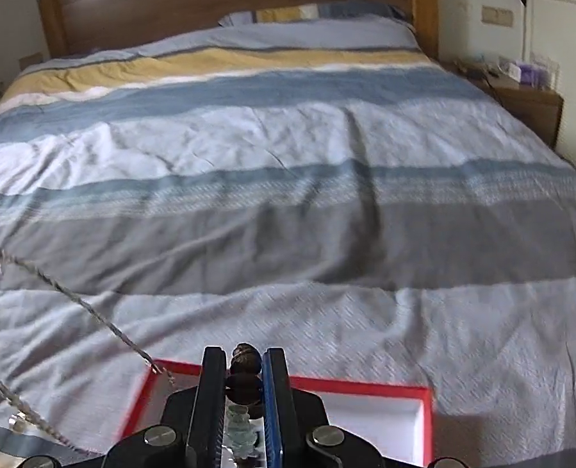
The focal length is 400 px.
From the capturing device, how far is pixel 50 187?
2.045ft

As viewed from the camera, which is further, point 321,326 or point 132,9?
point 132,9

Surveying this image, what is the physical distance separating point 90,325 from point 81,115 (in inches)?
34.31

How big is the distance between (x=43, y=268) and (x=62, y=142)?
529 millimetres

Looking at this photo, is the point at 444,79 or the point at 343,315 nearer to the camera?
the point at 343,315

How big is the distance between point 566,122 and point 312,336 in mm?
1605

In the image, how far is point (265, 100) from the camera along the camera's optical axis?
880 millimetres

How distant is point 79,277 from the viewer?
1.356 feet

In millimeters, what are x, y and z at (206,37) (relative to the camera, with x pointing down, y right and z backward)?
(-744, -287, -1335)

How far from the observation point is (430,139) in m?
0.64

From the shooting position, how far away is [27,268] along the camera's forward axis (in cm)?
42.6

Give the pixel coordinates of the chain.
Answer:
[125, 339]

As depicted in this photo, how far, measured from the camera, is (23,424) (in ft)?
0.84

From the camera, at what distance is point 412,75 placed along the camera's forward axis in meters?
1.01

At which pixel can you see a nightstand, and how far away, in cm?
[530,103], 132.9 cm

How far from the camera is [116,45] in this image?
1.59 m

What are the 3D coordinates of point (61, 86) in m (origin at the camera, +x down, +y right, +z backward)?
(-0.572, -0.834, -1.236)

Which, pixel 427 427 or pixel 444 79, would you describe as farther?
pixel 444 79

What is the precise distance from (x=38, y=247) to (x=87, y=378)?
0.26m
